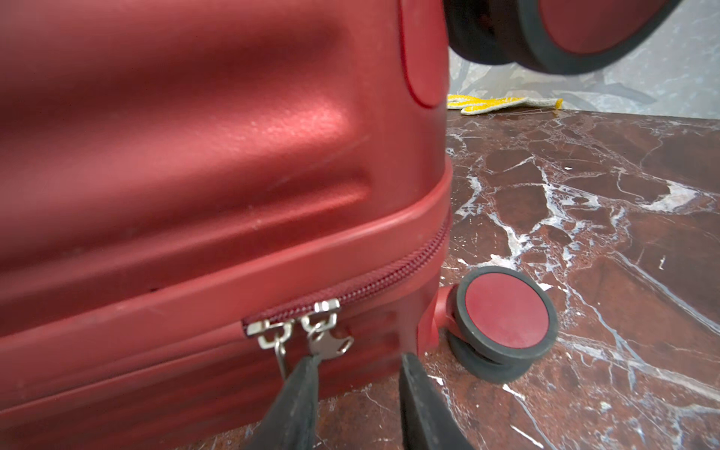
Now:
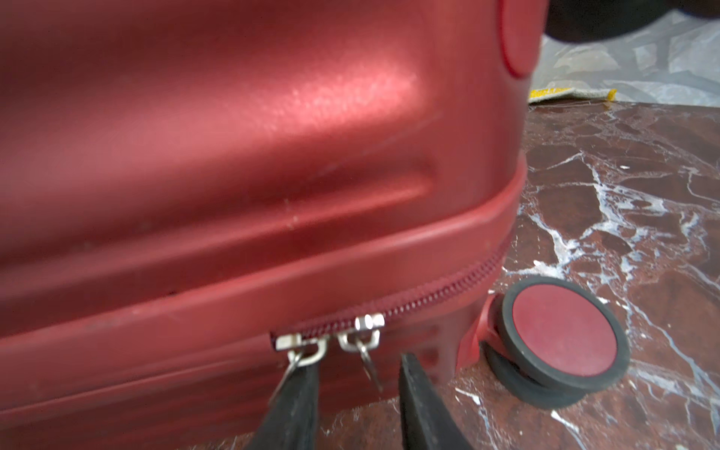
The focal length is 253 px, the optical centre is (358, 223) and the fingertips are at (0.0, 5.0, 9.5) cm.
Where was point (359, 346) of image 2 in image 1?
[318, 326]
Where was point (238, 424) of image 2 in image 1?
[217, 421]
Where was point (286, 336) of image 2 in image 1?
[256, 323]
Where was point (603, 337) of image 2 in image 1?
[538, 314]
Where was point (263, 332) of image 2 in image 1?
[235, 320]
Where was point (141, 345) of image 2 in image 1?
[121, 341]
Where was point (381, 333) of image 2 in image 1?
[340, 316]
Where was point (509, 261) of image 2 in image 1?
[469, 255]
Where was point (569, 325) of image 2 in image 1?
[511, 306]
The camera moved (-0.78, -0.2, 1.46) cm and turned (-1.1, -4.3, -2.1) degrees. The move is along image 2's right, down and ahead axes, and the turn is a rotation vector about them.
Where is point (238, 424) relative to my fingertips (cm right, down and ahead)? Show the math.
Match in image 1: (217, 421)
Lens distortion: small
Without the rotation = (217, 421) rotated by (1.1, 4.3, 2.1) degrees = (236, 401)
Shift in y = 401 − 424 = -23 px
Pixels from centre = 401 − 223 = 178 px
Depth = (focal length × move down − pixels from centre × move ahead) / shift = (253 × (-0.2) − 178 × 1.46) / (-23) = (-50.6 − 259.88) / (-23) = -310.48 / (-23) = 13.5 cm
Right of the camera ≈ -6.4 cm
Down from the camera ≈ 10.1 cm
From the fingertips = (right, down, depth) − fingertips = (-6.4, 10.1, 13.5) − (0.0, 5.0, 9.5) = (-6.4, 5.1, 4.0) cm
Between the fingers? no
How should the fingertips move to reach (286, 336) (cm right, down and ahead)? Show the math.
Match in image 1: (256, 323)
Lens distortion: small
Without the rotation = (256, 323) rotated by (1.1, 4.3, 2.1) degrees = (275, 311)
Shift in y = 311 − 336 = -25 px
Pixels from centre = 311 − 223 = 88 px
Depth = (focal length × move down − pixels from centre × move ahead) / shift = (253 × (-0.2) − 88 × 1.46) / (-25) = (-50.6 − 128.48) / (-25) = -179.08 / (-25) = 7.2 cm
Right of the camera ≈ -2.0 cm
Down from the camera ≈ 3.0 cm
From the fingertips = (right, down, depth) − fingertips = (-2.0, 3.0, 7.2) − (0.0, 5.0, 9.5) = (-2.0, -2.0, -2.3) cm
Between the fingers? no
